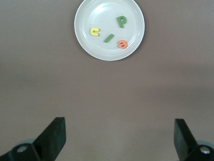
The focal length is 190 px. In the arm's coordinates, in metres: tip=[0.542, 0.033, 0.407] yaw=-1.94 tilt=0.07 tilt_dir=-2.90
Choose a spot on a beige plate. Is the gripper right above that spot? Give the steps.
Beige plate: at (92, 11)
Going straight down, the gripper lands at: (123, 52)
Error right in the picture ≈ -0.086 m
Error up in the picture ≈ 0.121 m
Picture right, in the arm's axes = (cos(yaw), sin(yaw)) = (cos(-1.94), sin(-1.94)) = (-0.361, -0.933)
Picture up, in the arm's axes = (-sin(yaw), cos(yaw)) = (0.933, -0.361)
Move = error right × picture right + error up × picture up = -0.086 × (-0.361, -0.933) + 0.121 × (0.933, -0.361) = (0.144, 0.037) m
New position = tip + move = (0.542, 0.033) + (0.144, 0.037) = (0.686, 0.070) m
Length of the move = √(0.144² + 0.037²) = 0.149 m
Lined up (within 0.02 m)? 0.149 ≥ 0.02, so no
